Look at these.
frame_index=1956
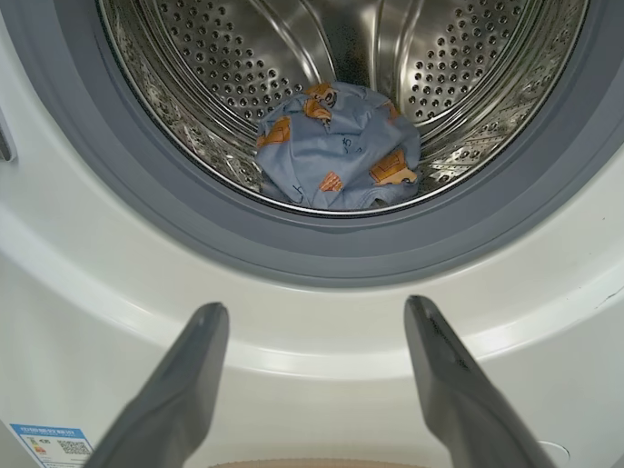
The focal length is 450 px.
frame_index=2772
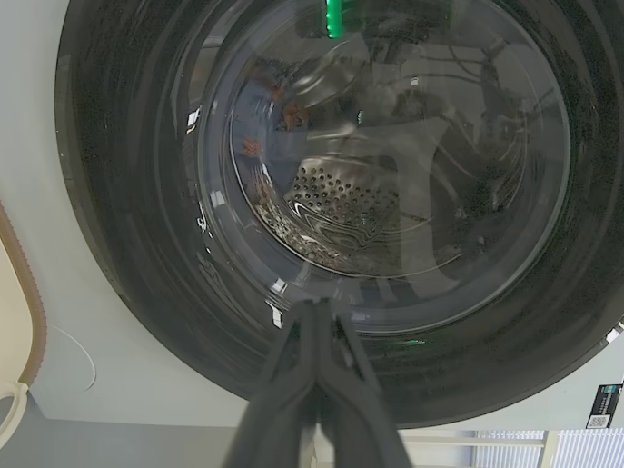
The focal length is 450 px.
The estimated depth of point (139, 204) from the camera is 344 mm.
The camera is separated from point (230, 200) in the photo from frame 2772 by 386 mm.
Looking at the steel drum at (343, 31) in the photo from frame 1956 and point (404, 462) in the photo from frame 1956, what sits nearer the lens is point (404, 462) in the photo from frame 1956.
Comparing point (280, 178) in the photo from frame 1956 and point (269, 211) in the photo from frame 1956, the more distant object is point (280, 178) in the photo from frame 1956.
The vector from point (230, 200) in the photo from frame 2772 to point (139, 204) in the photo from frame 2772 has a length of 75 mm.
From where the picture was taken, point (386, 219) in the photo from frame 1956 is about 318 mm away.
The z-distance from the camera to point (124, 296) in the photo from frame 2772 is 384 mm.
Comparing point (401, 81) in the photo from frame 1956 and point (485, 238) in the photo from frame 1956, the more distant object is point (401, 81) in the photo from frame 1956.
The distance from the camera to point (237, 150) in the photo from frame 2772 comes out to 365 mm.
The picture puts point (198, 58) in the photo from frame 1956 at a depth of 523 mm.
